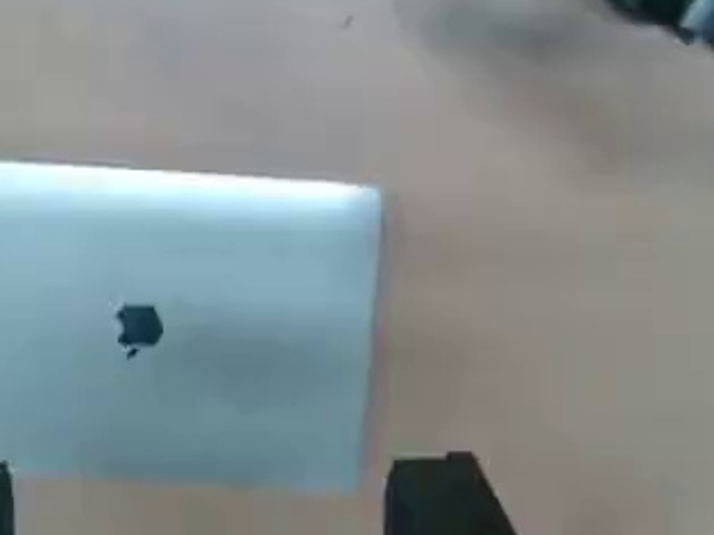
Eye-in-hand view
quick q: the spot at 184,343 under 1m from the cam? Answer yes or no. Yes
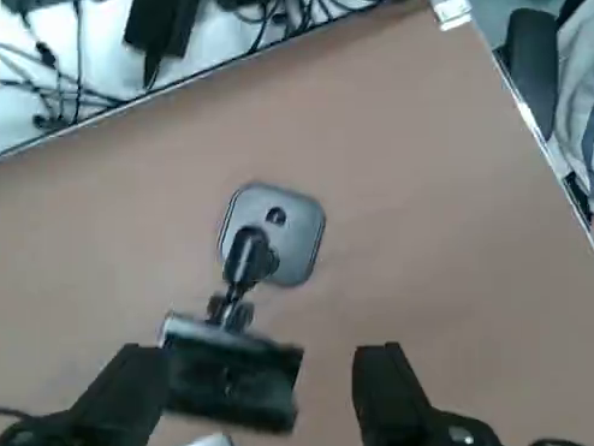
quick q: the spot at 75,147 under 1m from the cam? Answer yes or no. Yes
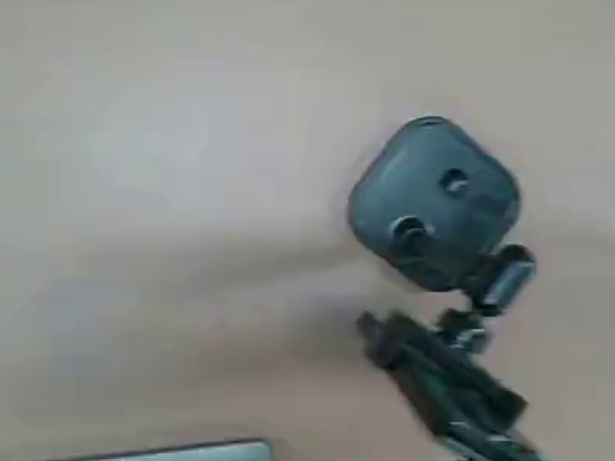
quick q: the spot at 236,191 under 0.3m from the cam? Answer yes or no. No
